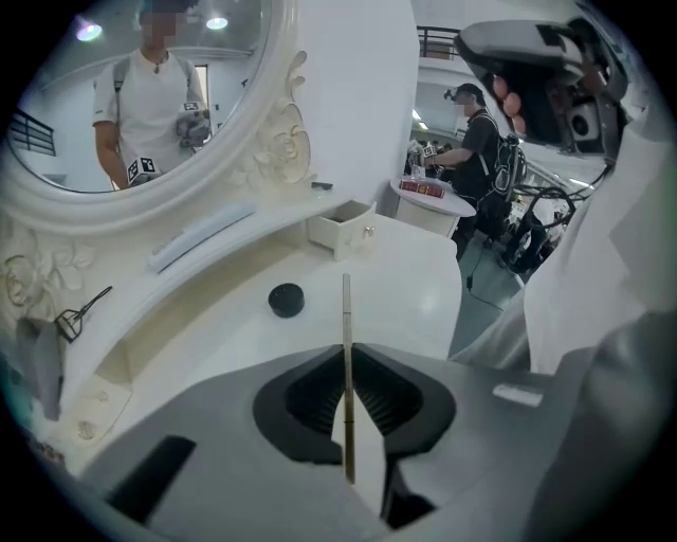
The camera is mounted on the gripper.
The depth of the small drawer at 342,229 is 27.4 centimeters.
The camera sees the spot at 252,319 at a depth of 20.4 centimeters.
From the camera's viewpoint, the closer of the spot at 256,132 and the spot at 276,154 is the spot at 256,132.
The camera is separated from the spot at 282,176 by 31.6 centimeters.
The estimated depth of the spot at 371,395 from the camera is 8.2 centimeters.
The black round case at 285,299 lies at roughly 21.3 centimeters from the camera.
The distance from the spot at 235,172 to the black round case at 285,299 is 24.3 centimeters.
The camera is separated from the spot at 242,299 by 22.8 centimeters.
